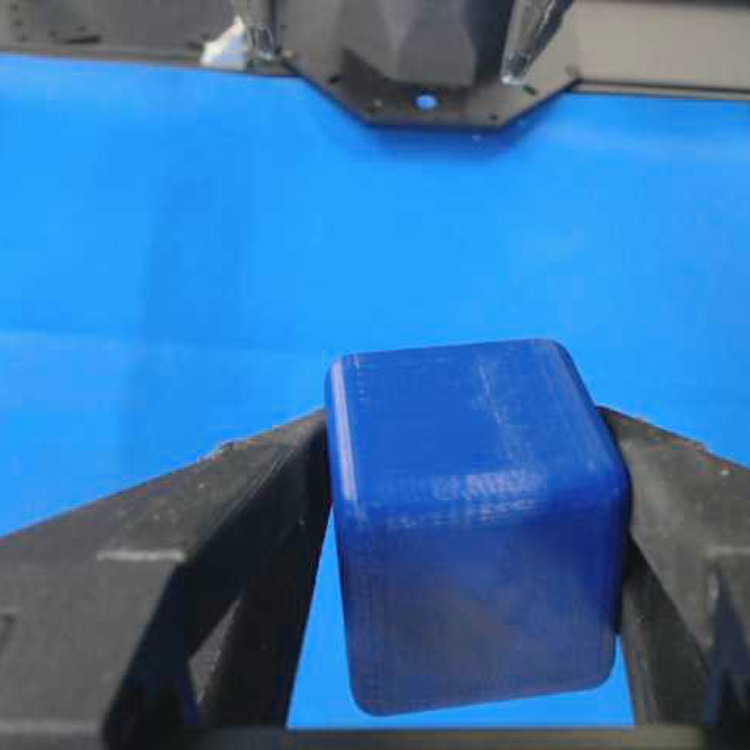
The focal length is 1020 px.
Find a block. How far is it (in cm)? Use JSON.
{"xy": [469, 533], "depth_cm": 11.2}
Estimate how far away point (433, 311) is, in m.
0.575
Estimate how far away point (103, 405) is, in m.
0.517
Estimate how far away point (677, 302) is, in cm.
59.3
